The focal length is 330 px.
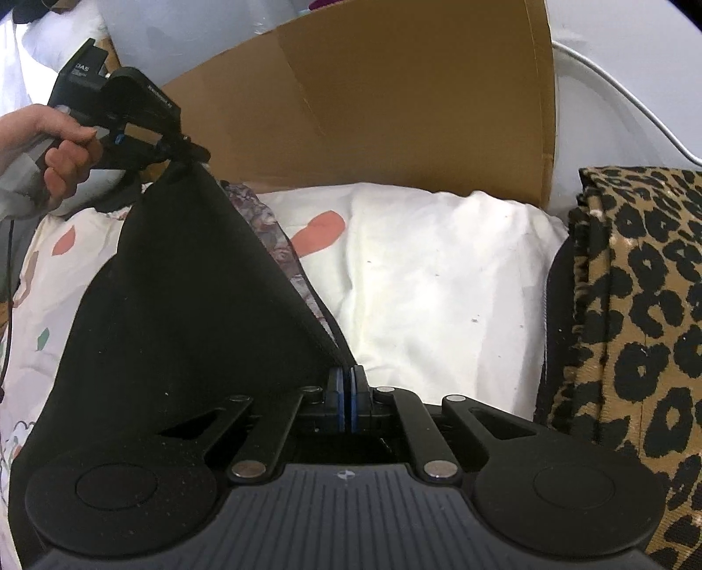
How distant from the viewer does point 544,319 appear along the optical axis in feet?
0.577

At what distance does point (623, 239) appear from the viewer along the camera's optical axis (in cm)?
10.9

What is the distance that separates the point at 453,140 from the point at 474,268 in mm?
122

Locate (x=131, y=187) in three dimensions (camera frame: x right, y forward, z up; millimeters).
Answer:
(-491, 592, 252)

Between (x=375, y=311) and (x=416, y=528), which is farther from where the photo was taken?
(x=375, y=311)

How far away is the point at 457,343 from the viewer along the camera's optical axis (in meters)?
0.185

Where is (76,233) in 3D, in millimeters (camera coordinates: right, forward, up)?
(-547, 478, 131)

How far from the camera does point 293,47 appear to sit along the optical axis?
241mm

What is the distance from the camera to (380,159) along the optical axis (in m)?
0.315

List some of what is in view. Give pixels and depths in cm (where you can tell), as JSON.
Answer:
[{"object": "white bed sheet", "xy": [430, 272], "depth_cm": 22.5}, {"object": "leopard-print cloth", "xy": [636, 316]}, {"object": "black garment", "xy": [189, 298]}, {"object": "patterned fabric", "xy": [272, 237], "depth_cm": 30.4}]

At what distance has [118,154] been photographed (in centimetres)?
23.3

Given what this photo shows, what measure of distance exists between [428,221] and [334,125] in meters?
0.155

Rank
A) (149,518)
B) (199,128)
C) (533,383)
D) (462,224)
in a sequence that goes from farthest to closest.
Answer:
(199,128), (462,224), (533,383), (149,518)

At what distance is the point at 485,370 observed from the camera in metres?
0.169

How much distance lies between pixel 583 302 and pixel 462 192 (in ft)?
0.655

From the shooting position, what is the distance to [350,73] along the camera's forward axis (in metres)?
0.243

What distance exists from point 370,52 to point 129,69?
208 mm

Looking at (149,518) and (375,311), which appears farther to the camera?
(375,311)
